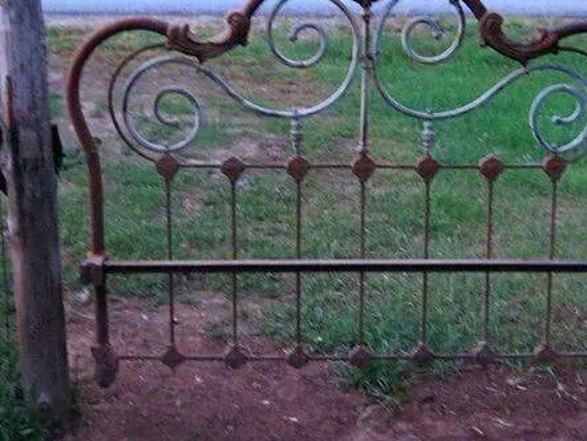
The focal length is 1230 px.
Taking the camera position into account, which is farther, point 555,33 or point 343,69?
point 343,69

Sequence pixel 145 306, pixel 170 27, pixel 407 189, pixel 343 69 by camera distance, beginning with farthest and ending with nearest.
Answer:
1. pixel 343 69
2. pixel 407 189
3. pixel 145 306
4. pixel 170 27

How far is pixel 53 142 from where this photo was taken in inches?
165

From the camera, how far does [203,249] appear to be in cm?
626

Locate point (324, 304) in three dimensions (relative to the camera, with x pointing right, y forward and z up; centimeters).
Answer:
(14, 551, -38)

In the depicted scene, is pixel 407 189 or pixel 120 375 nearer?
pixel 120 375

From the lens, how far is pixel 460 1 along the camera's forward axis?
13.4 feet

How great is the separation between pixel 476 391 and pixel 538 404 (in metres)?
0.24

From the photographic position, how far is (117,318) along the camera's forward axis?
5.36m

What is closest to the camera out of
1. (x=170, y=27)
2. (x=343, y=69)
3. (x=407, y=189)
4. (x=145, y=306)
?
(x=170, y=27)

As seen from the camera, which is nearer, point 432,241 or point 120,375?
point 120,375

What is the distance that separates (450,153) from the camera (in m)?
7.97

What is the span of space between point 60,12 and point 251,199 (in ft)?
20.9

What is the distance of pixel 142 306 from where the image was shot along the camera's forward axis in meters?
5.53

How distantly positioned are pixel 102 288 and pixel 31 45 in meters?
0.86

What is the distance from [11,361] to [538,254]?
276 cm

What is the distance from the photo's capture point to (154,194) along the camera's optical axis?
7111 millimetres

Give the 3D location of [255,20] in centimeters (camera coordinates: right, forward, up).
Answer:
(-36, 1174, 192)

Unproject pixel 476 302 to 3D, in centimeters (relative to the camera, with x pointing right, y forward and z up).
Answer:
(82, 550, -37)

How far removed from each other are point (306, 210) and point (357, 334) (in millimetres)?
1866

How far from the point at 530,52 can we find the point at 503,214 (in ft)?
9.11

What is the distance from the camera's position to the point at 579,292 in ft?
18.6

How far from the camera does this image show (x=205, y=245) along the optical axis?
6311 millimetres
